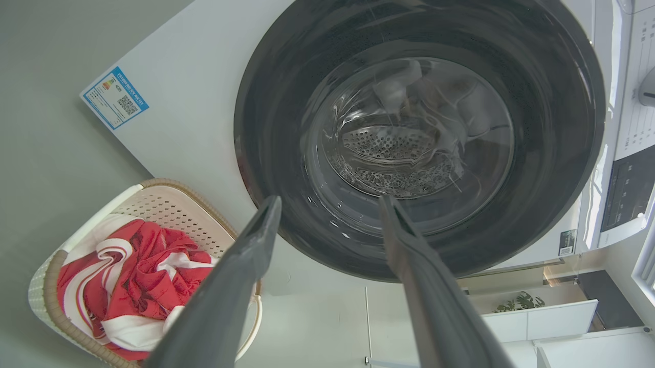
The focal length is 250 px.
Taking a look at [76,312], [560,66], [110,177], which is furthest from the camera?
[110,177]

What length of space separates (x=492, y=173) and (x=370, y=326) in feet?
4.306

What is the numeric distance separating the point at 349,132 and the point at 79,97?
45.7 centimetres

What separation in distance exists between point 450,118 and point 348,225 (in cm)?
24.1

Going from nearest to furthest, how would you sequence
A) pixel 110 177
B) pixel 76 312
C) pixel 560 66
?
1. pixel 560 66
2. pixel 76 312
3. pixel 110 177

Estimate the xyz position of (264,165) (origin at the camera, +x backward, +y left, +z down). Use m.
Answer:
(-0.374, 0.094, -0.046)

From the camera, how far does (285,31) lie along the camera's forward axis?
0.868 ft

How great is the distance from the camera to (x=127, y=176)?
45.3 centimetres

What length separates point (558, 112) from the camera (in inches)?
10.71

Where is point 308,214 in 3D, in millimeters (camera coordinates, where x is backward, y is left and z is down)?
(-436, 33, 33)

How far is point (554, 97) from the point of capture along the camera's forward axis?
0.264 metres

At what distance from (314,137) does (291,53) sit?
122 millimetres

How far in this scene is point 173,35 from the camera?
30.6cm

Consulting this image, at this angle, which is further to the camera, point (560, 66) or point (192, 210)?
point (192, 210)

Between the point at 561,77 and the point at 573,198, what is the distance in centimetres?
16.8

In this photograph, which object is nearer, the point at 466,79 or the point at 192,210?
the point at 466,79

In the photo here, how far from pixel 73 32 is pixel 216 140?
290mm

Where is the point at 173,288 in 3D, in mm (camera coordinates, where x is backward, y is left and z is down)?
(-397, 249, 150)

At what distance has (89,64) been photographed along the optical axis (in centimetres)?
37.9

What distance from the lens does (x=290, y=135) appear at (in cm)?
35.5

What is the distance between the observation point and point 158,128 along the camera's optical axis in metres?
0.395

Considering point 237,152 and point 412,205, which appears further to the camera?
point 412,205

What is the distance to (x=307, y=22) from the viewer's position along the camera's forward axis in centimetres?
25.7
